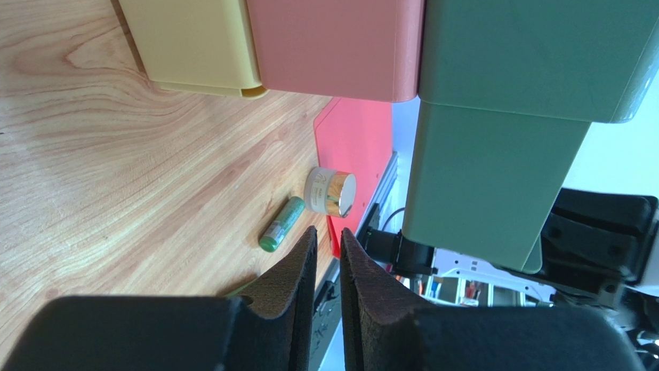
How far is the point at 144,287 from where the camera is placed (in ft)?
0.704

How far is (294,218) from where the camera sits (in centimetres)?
35.9

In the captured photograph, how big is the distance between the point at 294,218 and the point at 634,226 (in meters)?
0.272

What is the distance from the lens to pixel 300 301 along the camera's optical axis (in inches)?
2.99

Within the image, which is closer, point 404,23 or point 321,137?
point 404,23

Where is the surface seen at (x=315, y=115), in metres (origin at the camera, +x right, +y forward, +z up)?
(-0.016, 0.409, 0.082)

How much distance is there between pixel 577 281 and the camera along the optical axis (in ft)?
0.773

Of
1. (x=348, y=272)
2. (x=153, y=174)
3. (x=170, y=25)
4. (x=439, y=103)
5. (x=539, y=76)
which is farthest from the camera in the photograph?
(x=153, y=174)

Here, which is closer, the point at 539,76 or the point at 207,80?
the point at 539,76

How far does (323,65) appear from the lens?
141mm

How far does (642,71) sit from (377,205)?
0.645 metres

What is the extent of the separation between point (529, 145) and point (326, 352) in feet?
1.770

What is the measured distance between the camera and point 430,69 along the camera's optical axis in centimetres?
13.0

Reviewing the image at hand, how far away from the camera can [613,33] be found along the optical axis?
0.335ft

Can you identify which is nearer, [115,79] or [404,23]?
[404,23]

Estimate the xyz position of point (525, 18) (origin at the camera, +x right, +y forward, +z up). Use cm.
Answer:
(6.2, 10.8, 5.2)

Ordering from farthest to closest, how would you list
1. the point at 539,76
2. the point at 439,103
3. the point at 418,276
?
the point at 418,276
the point at 439,103
the point at 539,76

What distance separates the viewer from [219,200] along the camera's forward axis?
0.270 meters

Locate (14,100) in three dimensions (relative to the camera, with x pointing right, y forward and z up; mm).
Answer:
(-127, 139, 34)

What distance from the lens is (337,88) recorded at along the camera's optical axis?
145 mm

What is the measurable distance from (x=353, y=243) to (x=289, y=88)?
0.076 metres

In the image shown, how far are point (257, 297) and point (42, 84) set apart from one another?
0.477ft

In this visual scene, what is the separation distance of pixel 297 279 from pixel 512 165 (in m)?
0.103
